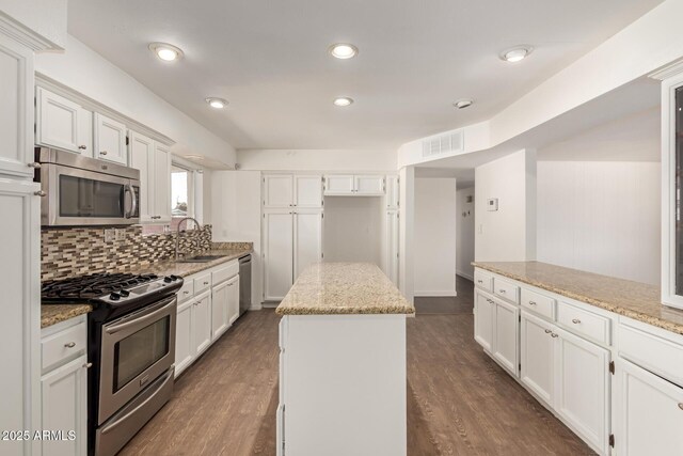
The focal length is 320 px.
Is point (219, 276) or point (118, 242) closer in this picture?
point (118, 242)

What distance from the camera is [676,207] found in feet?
5.16

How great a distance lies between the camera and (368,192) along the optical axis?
4.94m

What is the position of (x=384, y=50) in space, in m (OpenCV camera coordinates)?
(0.28, -1.13, 2.07)

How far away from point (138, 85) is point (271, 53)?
1190 millimetres

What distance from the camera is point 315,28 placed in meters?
1.84

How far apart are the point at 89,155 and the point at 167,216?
0.97m

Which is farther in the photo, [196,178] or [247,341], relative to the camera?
[196,178]

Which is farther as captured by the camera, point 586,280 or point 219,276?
point 219,276

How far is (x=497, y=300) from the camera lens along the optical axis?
2.79 metres

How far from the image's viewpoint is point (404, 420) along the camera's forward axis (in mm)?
1577

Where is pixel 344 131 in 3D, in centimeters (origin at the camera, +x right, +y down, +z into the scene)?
(3, -116, 392)

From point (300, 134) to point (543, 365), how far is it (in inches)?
132

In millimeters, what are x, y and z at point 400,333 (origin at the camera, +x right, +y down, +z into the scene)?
(290, 517, 1587)

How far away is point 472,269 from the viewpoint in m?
7.23

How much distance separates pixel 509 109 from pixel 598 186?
10.00 ft

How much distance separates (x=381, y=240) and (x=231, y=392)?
3.22 meters

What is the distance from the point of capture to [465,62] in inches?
87.0

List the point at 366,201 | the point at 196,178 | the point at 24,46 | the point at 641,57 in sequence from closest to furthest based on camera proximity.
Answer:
1. the point at 24,46
2. the point at 641,57
3. the point at 196,178
4. the point at 366,201

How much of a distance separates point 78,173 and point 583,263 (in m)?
6.11

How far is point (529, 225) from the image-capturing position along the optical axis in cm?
342

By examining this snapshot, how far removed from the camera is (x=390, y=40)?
195 centimetres

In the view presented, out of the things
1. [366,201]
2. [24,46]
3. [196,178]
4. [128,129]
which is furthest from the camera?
[366,201]
